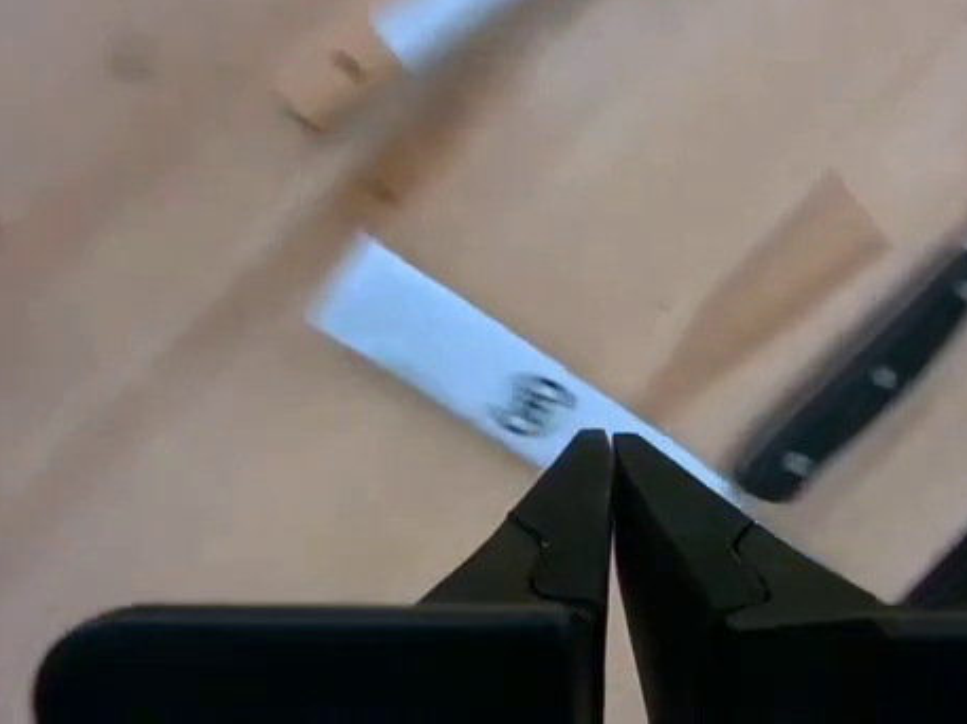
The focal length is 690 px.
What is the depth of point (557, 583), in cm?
6.0
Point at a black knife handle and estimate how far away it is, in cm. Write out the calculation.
Position in the image: (860, 386)
Endpoints: (848, 356), (892, 402)
Size in the image = √((892 - 848)² + (402 - 356)²) = 64 px
True size ≈ 2.0 cm
Distance = focal length × true size / size in the image = 690 × 2.0 / 64 = 21.6 cm
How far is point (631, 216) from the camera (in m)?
0.193
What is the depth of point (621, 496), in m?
0.085
